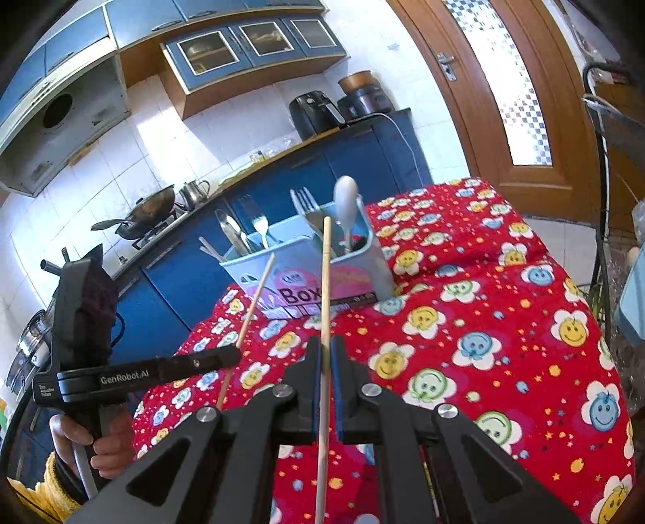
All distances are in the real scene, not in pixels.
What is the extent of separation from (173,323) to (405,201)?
81.9 cm

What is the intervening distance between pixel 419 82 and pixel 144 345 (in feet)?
6.174

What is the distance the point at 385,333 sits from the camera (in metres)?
0.228

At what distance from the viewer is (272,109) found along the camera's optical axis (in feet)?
4.169

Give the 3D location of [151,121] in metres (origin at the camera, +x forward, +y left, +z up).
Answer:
(0.900, 0.946, 0.870)

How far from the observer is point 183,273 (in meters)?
0.753

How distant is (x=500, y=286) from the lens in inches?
7.56

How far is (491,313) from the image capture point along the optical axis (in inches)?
7.01

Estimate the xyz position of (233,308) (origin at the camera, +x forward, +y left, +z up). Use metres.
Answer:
(0.454, 0.173, -0.055)

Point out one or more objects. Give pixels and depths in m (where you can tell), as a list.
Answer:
- wok (149,209): 0.764 m
- wooden door (524,100)
- white spoon (346,201): 0.248 m
- box (306,266): 0.259 m

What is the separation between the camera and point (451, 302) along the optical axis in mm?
212

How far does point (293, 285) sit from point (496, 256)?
0.810 ft

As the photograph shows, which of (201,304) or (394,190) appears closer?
(201,304)

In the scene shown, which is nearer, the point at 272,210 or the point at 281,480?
the point at 281,480

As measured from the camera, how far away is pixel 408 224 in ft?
1.255

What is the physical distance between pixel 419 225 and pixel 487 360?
0.261 meters

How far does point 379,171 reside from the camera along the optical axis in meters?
1.187

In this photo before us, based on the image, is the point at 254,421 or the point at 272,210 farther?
the point at 272,210
